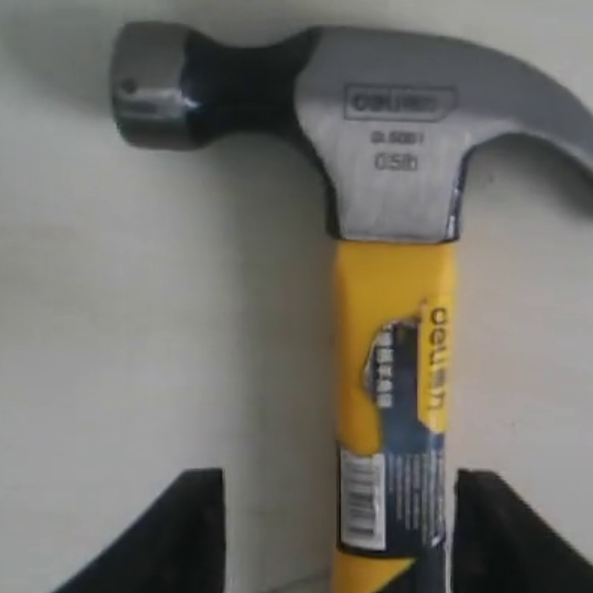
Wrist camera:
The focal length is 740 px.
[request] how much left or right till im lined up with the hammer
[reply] right: 0.7 cm
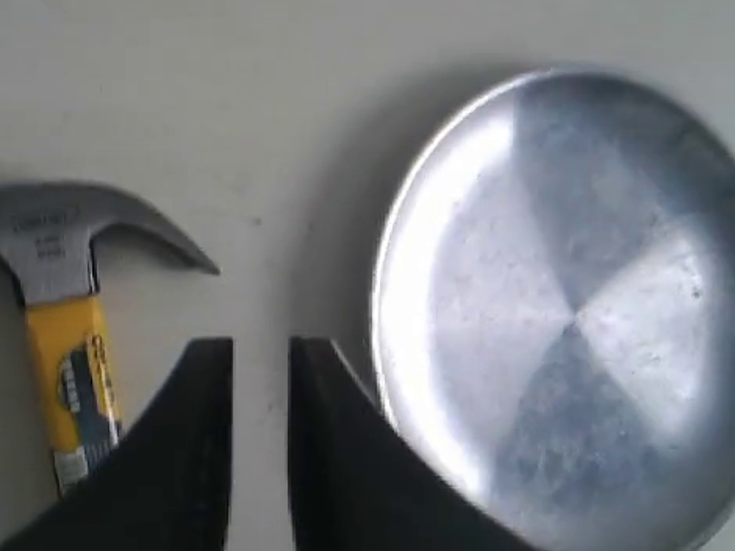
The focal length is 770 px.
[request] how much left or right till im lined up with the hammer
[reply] left: 7.2 cm
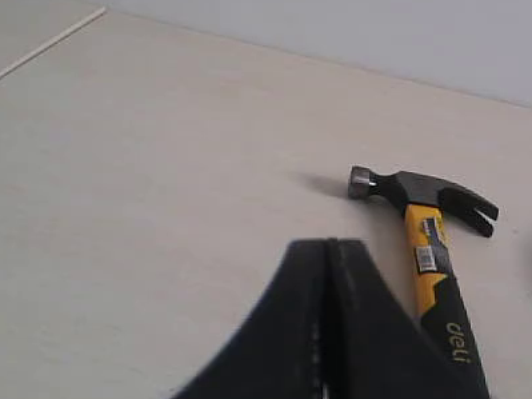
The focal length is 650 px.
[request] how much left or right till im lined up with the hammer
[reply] right: 6.6 cm
